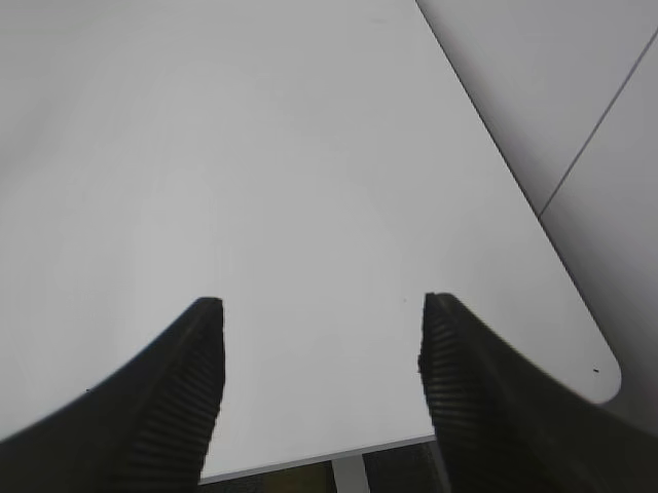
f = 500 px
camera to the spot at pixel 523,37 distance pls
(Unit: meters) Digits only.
0.486
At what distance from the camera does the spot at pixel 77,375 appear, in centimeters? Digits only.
33.7
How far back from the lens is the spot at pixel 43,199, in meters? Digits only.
0.424
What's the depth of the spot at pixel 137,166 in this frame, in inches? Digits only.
17.9
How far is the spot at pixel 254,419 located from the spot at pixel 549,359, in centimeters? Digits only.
21.7
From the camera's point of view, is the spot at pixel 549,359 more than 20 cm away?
yep
